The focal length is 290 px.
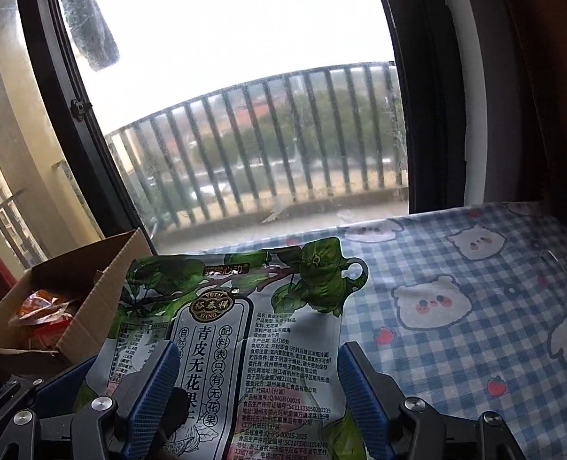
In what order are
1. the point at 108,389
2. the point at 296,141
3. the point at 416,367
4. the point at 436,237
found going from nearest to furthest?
the point at 108,389 → the point at 416,367 → the point at 436,237 → the point at 296,141

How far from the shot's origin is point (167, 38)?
506mm

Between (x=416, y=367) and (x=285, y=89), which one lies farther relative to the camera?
(x=285, y=89)

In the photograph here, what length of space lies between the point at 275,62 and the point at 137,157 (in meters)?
0.404

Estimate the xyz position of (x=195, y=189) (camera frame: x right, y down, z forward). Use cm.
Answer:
(-22.0, -10.7, 70.9)

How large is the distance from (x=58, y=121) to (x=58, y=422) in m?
0.724

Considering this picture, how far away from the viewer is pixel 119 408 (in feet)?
0.204

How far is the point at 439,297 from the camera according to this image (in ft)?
1.057

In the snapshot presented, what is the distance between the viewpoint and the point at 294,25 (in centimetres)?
50.9

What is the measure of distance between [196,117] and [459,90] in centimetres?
58.2

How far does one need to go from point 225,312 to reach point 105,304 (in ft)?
0.528

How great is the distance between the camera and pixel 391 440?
6.0 centimetres

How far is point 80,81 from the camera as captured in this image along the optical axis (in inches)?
20.47

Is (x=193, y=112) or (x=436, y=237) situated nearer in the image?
(x=436, y=237)

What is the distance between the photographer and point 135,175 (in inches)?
26.64

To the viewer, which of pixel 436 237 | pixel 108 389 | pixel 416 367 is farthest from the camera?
pixel 436 237

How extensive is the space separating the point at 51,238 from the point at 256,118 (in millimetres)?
2509

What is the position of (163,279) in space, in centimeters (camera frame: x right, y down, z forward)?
(-7.9, 3.1, 17.6)

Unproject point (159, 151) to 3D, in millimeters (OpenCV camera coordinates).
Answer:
(-298, -201, 650)

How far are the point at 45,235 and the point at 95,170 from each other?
224.8 cm

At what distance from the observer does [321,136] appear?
0.646m

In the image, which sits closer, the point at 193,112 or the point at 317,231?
the point at 317,231

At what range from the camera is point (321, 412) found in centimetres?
10.4
